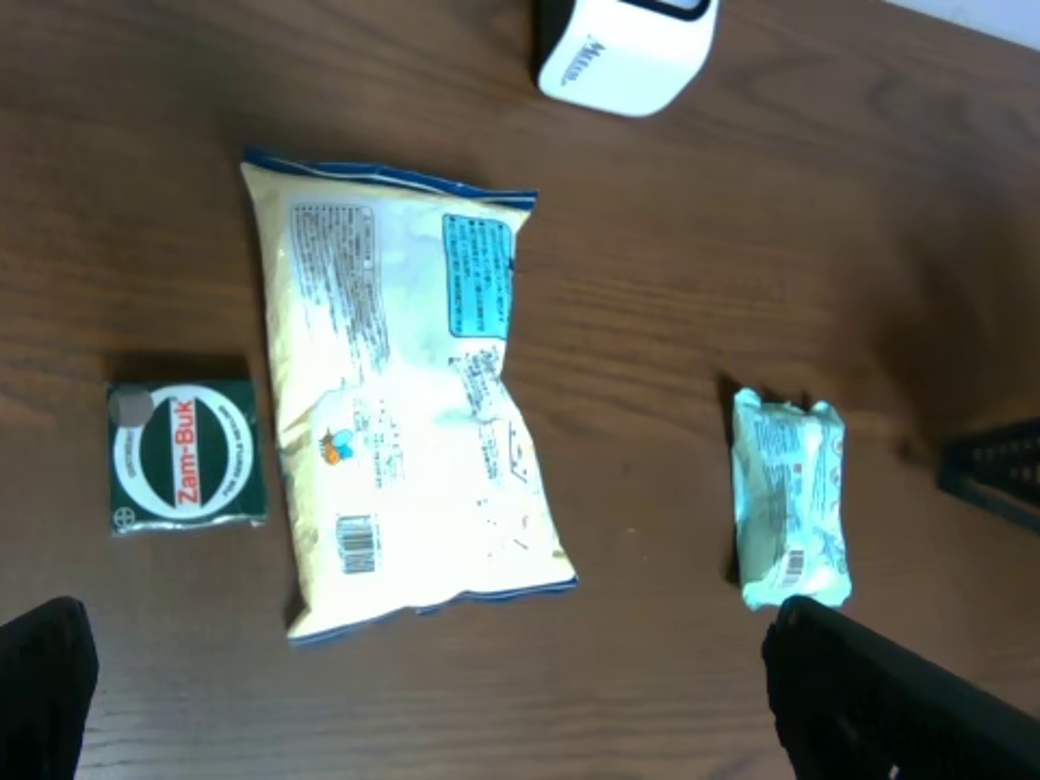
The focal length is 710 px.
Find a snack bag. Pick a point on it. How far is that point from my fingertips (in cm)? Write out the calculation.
Where the fingertips would meet: pixel (417, 640), depth ≈ 9.5 cm
Snack bag: pixel (421, 518), depth ≈ 30.5 cm
Forward = object depth - fingertip depth = 30.5 - 9.5 = 21.0 cm
Right of the fingertips ≈ 0.0 cm
Down from the fingertips ≈ 2.1 cm
Total distance = √(forward² + right² + down²) = √(21.0² + 0.0² + 2.1²) = 21.1 cm
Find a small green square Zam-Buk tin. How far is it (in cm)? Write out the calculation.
Location: (185, 425)
Opposite edges: (111, 459), (258, 454)
Size in the image = √((258 - 111)² + (459 - 454)²) = 147 px
True size ≈ 5.9 cm
Distance from the camera = focal length × true size / size in the image = 710 × 5.9 / 147 = 28.5 cm
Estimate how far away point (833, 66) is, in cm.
51.5
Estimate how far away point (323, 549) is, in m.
0.302
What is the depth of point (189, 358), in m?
0.325
